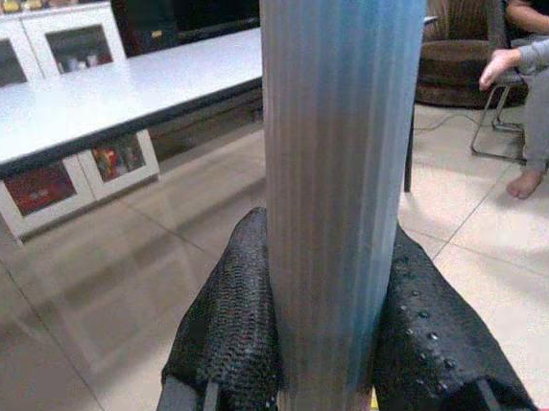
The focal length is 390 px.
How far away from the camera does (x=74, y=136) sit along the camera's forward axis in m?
0.628

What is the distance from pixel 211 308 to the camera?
6.6 centimetres

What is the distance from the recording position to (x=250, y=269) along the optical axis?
0.072m

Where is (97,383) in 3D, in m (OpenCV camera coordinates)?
(-0.459, 0.462, 1.027)

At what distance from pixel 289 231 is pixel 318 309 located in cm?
1.4

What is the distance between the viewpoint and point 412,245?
0.086 metres

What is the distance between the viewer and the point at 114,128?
0.668 meters

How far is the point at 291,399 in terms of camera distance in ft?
0.263

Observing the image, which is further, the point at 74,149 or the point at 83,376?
the point at 83,376

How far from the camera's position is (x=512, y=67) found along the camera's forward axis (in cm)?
144.8

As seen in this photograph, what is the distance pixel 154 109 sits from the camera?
703 mm

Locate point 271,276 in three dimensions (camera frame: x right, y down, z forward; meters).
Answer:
(-0.001, 0.013, 0.070)

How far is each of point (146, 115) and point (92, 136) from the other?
0.098m

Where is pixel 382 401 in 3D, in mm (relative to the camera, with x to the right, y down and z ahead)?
(18, 33, 66)

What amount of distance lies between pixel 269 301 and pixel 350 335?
0.015 meters

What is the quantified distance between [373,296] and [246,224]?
0.031m

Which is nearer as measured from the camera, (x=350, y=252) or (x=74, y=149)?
(x=350, y=252)

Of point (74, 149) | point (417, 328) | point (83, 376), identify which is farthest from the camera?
point (83, 376)

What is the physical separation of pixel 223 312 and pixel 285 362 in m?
0.019

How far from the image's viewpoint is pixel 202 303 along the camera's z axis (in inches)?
2.76

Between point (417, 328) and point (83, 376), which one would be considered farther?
point (83, 376)

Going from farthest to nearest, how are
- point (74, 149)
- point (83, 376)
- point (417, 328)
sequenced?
point (83, 376) > point (74, 149) > point (417, 328)
